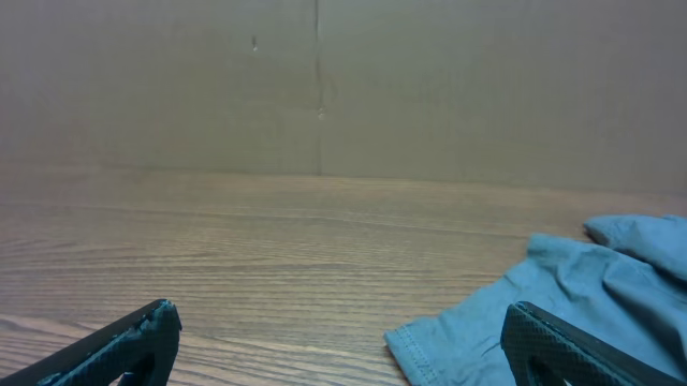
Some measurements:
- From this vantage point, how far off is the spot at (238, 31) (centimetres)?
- The camera is 54.4 centimetres from the spot at (238, 31).
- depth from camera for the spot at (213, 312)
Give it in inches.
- The camera is 13.4 inches from the spot at (213, 312).
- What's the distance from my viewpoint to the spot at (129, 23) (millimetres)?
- Roughly 556 millimetres.
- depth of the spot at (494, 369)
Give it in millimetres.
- Somewhere near 281 millimetres.
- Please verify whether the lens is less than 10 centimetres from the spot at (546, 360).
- Yes.
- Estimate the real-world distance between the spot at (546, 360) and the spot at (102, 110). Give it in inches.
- About 29.9 inches apart.
